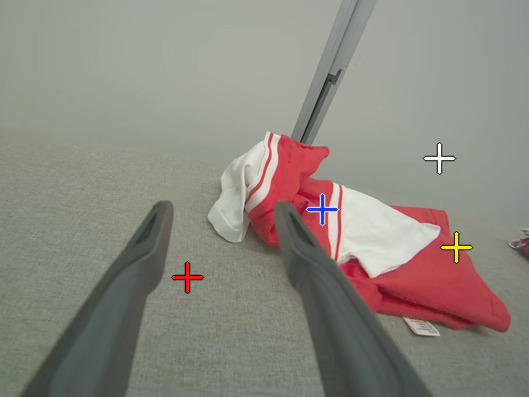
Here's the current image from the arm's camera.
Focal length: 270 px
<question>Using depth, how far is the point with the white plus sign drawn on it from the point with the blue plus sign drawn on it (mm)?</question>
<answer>~675 mm</answer>
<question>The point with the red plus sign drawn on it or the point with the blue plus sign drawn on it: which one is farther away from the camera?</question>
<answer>the point with the blue plus sign drawn on it</answer>
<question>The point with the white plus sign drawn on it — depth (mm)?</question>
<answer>~789 mm</answer>
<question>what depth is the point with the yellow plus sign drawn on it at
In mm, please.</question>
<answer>~309 mm</answer>
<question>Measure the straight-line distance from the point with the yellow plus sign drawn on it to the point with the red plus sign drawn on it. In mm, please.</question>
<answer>~283 mm</answer>
